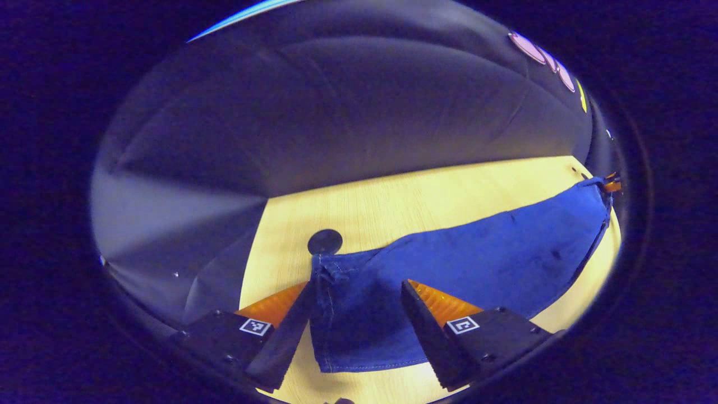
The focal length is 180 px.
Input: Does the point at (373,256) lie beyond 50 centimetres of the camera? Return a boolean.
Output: false
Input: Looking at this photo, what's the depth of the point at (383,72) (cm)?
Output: 11.8 centimetres
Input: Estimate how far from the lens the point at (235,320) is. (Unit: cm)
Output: 6.3 centimetres
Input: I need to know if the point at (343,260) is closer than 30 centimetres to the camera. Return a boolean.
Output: true
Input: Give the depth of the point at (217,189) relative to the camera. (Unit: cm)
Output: 23.2 centimetres
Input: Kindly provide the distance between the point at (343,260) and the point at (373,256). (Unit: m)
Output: 0.042 metres
